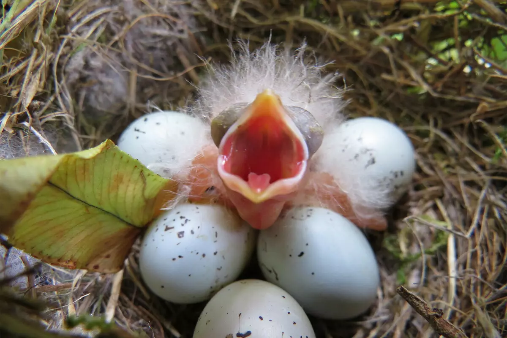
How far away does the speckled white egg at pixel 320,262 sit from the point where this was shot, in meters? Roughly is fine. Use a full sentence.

The speckled white egg at pixel 320,262 sits 0.05 meters from the camera.

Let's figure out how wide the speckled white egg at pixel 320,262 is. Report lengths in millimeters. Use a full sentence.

Side to side, the width of the speckled white egg at pixel 320,262 is about 15 millimeters.

